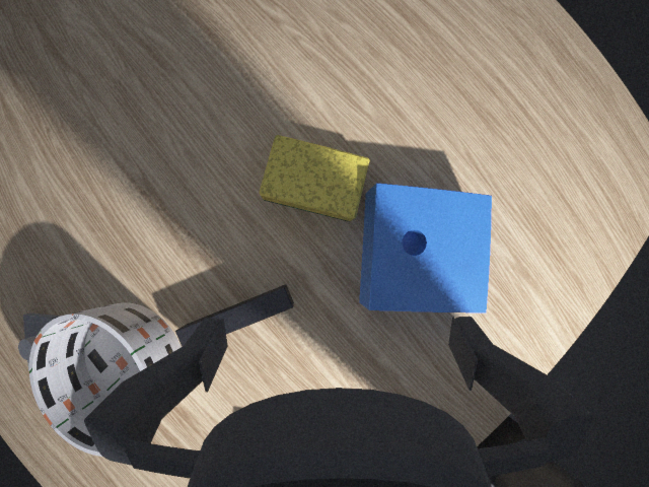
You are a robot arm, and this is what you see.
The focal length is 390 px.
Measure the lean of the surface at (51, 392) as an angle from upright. ~0 deg
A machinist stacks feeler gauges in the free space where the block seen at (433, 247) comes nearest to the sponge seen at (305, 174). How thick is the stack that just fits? ~0.8 cm
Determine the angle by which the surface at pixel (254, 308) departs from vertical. ~90 deg
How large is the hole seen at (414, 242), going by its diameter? ~2.3 cm
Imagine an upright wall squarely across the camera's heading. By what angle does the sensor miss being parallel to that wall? ~86 deg
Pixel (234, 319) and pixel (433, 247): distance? ~18.7 cm
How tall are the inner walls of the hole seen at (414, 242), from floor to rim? ~2.1 cm
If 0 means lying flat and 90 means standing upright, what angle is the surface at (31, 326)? ~0 deg
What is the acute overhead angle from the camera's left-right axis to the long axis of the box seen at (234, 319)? ~22 deg
